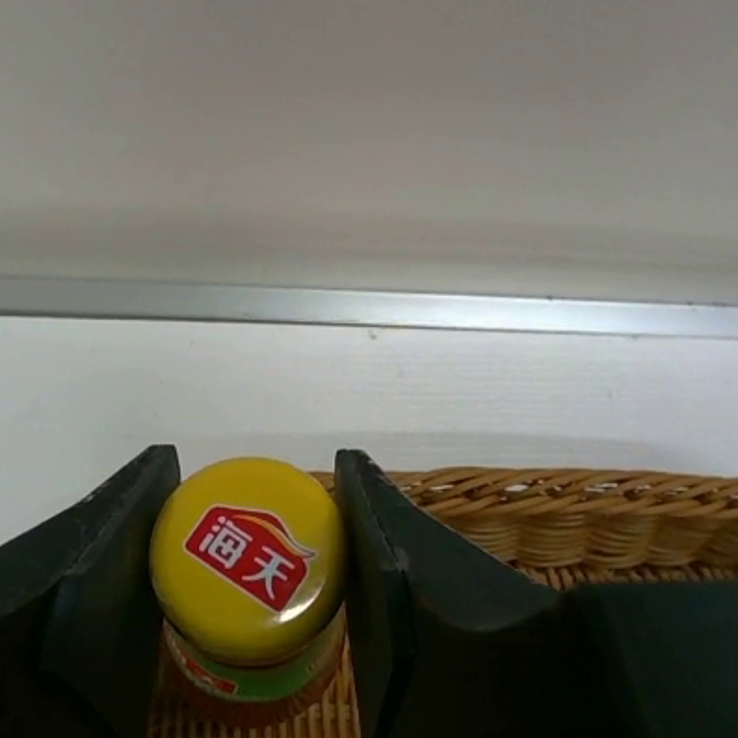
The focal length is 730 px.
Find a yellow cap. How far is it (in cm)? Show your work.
Position in the image: (248, 541)
Edges: (248, 460), (248, 662)
Size in the image = 662 - 460 = 202 px
Real size ≈ 3.2 cm
Distance = focal length * real size / size in the image = 730 * 3.2 / 202 = 11.6 cm
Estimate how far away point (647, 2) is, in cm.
24.5
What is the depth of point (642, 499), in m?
0.265
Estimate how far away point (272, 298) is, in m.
0.384
